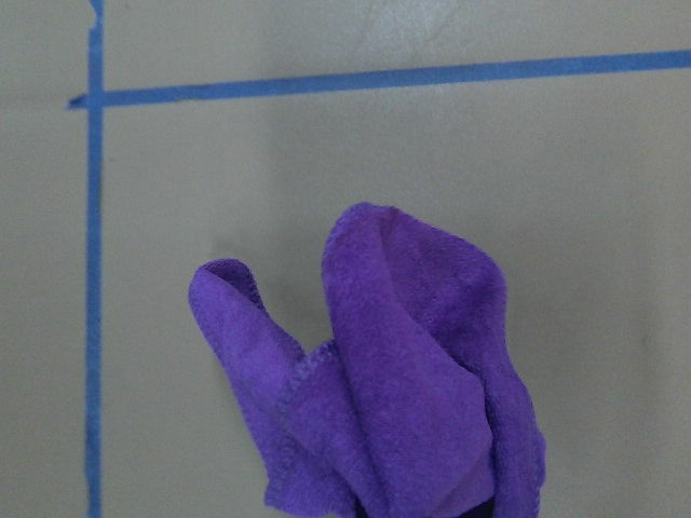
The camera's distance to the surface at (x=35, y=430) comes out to 30.0 centimetres.
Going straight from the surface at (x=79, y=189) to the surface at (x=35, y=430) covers 14.8 centimetres.
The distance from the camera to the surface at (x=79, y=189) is 30.5 centimetres.
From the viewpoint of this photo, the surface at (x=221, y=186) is 29.6 centimetres away.
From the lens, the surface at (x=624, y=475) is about 26.2 centimetres away.
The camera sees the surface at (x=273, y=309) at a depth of 28.8 centimetres.
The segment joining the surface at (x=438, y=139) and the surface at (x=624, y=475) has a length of 20.6 centimetres.
